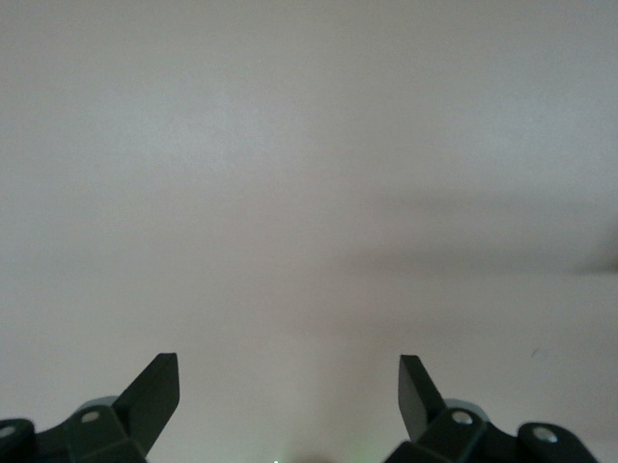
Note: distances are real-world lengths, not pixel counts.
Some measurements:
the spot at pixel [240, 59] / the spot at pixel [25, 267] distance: 51.7 centimeters
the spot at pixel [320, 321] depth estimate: 65.3 centimeters
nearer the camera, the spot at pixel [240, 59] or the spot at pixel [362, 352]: The spot at pixel [240, 59]
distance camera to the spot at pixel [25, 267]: 64.9 centimeters
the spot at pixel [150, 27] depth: 56.9 centimeters
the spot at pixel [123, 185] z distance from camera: 61.7 centimeters
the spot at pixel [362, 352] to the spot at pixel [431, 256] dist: 20.8 centimeters
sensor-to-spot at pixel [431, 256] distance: 62.6 centimeters
